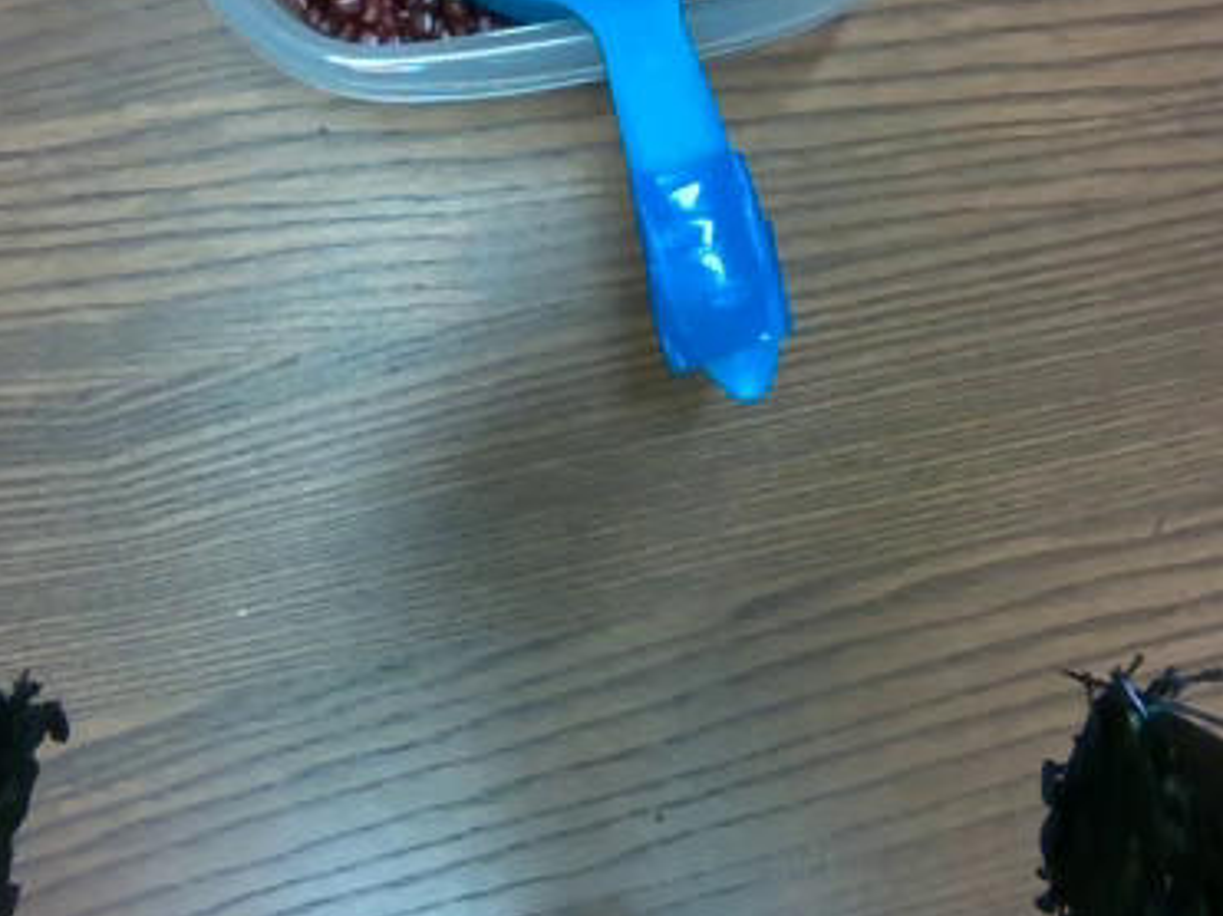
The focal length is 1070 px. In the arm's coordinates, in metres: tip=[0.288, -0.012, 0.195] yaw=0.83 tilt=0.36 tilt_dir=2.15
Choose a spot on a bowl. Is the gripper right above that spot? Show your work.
Bowl: pixel (525, 57)
Spot straight below the gripper: (495, 431)
Error right in the image ~ 0.005 m
Error up in the image ~ 0.088 m
Image right, in the arm's axes = (cos(yaw), sin(yaw)) = (cos(0.83), sin(0.83)) = (0.675, 0.738)
Image up, in the arm's axes = (-sin(yaw), cos(yaw)) = (-0.738, 0.675)
Move = error right * image right + error up * image up = 0.005 * (0.675, 0.738) + 0.088 * (-0.738, 0.675) = (-0.062, 0.063) m
Target = tip + move = (0.288, -0.012) + (-0.062, 0.063) = (0.226, 0.051) m
Length of the move = sqrt((-0.062)**2 + 0.063**2) = 0.088 m
Lined up (within 0.02 m)? 0.088 >= 0.02, so no
